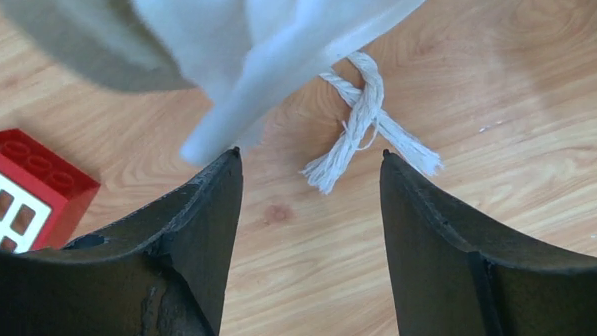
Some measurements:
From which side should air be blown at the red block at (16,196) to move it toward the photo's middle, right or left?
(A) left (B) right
A
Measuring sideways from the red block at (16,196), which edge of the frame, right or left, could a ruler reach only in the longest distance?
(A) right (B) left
A
